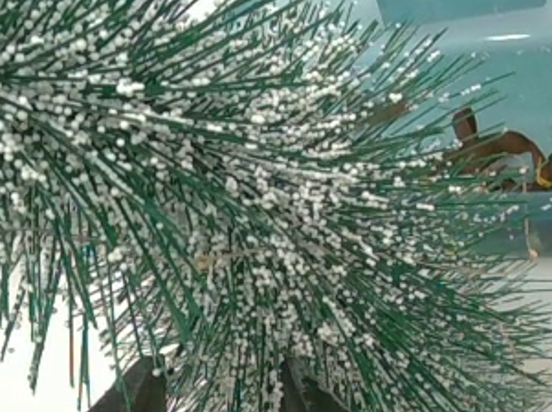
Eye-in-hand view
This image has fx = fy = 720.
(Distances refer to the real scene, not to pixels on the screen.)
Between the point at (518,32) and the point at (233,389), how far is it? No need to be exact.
~49 cm
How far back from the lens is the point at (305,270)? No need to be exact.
~14 cm
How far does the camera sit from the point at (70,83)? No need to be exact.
~11 cm
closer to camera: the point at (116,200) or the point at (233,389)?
the point at (116,200)
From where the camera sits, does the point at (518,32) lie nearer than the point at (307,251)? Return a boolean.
false
